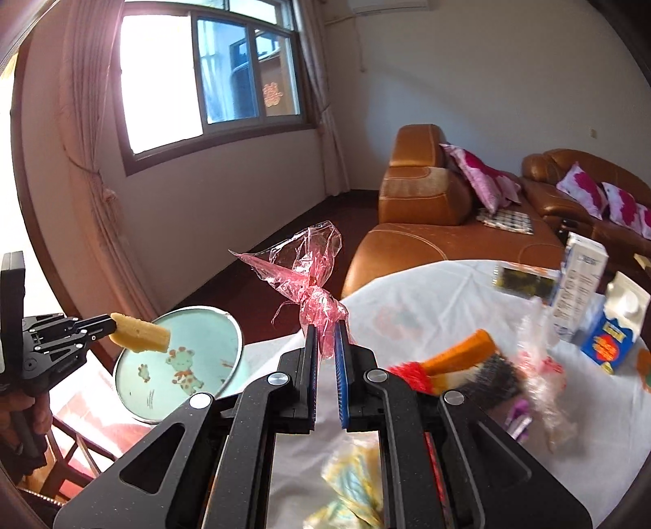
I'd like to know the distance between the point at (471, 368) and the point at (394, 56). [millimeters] 2755 mm
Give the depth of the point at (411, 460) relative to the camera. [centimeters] 4.3 cm
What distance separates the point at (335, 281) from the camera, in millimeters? 1534 mm
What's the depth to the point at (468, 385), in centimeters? 17.5 cm
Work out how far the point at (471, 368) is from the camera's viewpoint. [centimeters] 21.2 cm
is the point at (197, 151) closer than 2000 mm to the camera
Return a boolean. True
